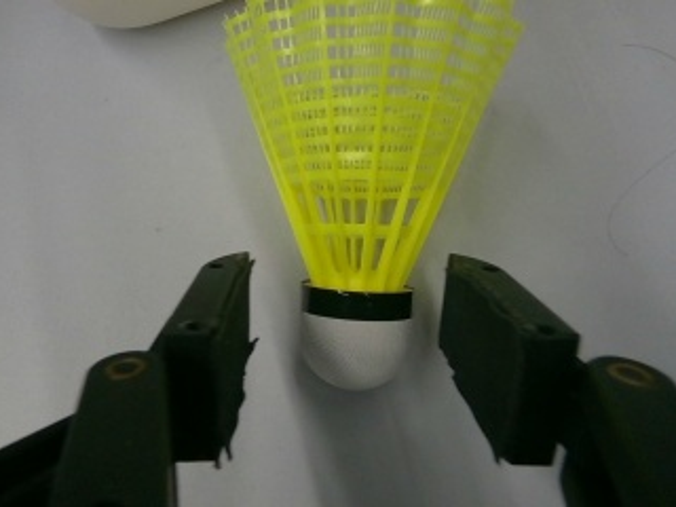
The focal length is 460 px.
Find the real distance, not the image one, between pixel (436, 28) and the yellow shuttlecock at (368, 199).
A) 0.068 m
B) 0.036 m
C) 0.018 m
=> B
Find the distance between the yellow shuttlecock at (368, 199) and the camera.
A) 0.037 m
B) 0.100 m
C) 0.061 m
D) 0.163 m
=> B
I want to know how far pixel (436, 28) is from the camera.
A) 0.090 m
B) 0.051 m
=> A
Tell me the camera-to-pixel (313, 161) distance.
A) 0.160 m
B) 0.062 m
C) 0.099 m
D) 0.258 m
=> C
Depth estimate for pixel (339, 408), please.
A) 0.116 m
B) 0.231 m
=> A
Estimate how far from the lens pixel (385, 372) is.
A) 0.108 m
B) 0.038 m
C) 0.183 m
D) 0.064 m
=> A
